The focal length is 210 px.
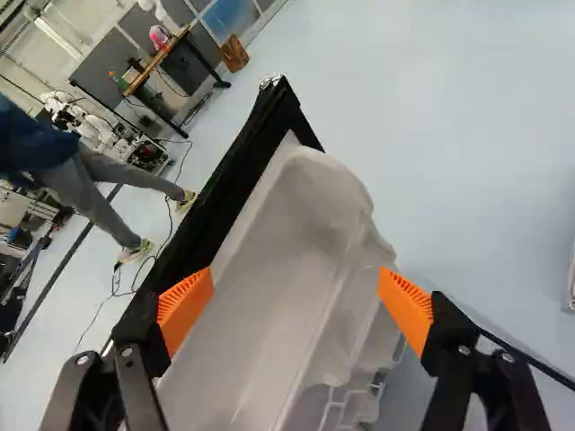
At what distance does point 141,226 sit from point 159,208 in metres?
0.272

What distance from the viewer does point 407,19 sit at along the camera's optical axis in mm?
1523

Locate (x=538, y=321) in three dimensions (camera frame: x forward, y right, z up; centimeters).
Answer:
(57.5, 67.9, -27.3)

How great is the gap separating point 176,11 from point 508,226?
3855 millimetres

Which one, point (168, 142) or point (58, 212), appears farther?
point (58, 212)

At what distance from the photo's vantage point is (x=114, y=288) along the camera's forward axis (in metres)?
1.883

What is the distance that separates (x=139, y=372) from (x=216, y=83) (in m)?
3.611

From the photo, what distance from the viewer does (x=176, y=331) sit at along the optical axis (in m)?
0.128

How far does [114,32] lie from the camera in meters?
2.247

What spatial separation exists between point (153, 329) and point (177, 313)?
0.061 ft

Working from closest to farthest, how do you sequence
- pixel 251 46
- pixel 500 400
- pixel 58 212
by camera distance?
1. pixel 500 400
2. pixel 251 46
3. pixel 58 212

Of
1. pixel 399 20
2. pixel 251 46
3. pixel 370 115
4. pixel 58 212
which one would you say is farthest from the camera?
pixel 58 212

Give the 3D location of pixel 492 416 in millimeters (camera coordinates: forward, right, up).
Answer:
(92, 89, -87)

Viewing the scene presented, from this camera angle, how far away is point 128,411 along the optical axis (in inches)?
3.02

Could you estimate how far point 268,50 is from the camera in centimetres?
262.5

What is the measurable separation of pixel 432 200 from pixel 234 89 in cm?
265.3

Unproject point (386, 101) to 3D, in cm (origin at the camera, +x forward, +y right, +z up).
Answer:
(125.3, 53.0, 72.7)

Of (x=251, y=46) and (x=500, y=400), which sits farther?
(x=251, y=46)

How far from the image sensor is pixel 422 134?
103.9cm

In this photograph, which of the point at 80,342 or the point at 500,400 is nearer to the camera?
the point at 500,400

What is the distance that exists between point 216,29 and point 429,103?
10.387ft

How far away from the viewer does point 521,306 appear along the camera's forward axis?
609mm

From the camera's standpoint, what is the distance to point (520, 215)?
0.711 meters
